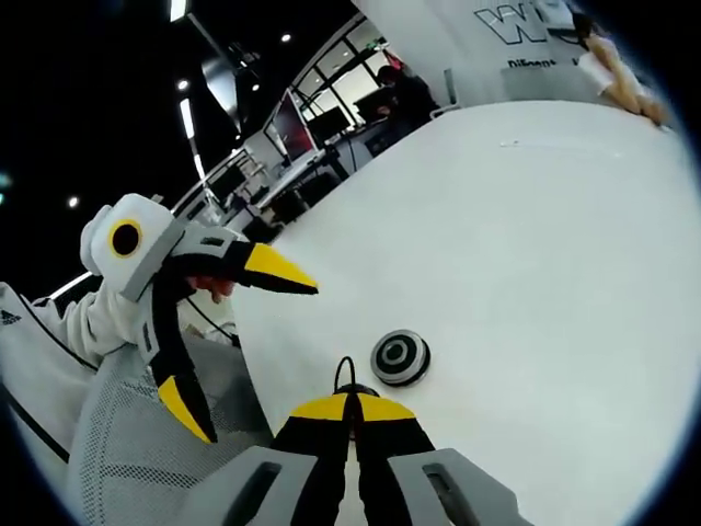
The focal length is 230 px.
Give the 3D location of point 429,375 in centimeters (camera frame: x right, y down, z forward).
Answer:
(5.5, 6.9, 15.0)

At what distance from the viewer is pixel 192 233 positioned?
0.491ft

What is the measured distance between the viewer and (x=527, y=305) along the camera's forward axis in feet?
0.45

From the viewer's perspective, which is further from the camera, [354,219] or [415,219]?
[354,219]

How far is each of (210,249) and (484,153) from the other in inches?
17.37

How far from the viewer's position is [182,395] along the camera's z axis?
0.11 meters

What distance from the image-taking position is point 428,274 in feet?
0.72

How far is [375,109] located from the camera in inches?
77.84

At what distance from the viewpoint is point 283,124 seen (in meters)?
0.68

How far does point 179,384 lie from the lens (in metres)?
0.11

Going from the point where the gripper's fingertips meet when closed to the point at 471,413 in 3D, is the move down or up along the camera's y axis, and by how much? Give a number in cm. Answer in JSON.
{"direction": "down", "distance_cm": 2.3}

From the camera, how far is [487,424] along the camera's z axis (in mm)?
103

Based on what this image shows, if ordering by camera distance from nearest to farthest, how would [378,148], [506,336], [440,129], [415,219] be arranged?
[506,336]
[415,219]
[440,129]
[378,148]

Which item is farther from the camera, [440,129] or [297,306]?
[440,129]

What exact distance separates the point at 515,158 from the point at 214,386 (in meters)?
0.55

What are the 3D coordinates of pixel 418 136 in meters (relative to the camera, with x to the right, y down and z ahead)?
(0.214, -0.463, 0.631)

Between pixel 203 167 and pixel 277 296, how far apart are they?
198.77 inches

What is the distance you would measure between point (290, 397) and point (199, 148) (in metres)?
4.76

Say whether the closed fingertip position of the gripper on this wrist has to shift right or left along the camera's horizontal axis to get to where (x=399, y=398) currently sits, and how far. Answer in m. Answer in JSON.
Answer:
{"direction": "right", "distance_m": 0.029}

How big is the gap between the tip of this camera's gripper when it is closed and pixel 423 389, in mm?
52

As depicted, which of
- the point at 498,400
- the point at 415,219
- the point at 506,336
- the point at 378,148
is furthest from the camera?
the point at 378,148

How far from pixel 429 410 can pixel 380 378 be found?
0.04 meters

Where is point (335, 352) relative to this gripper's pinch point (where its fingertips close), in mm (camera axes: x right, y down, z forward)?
(-21, 9, 88)

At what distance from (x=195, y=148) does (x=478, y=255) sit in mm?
4699

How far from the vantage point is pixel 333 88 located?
110.11 inches

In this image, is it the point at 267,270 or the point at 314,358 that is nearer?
the point at 267,270

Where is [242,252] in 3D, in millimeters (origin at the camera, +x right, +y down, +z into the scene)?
(-72, -17, 138)
